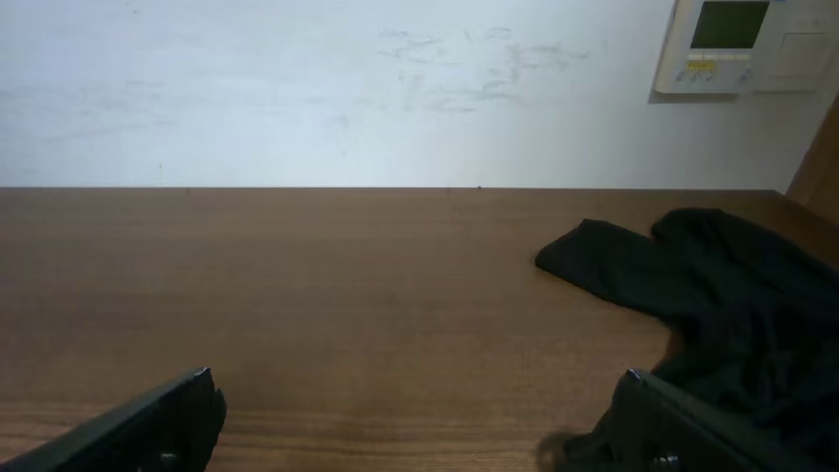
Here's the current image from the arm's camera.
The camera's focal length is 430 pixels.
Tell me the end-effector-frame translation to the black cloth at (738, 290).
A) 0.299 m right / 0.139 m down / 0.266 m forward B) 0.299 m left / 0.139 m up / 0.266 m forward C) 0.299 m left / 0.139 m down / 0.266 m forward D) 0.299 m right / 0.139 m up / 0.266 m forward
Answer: A
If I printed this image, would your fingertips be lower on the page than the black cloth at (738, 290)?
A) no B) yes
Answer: B
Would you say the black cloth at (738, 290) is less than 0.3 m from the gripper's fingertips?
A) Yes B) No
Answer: B
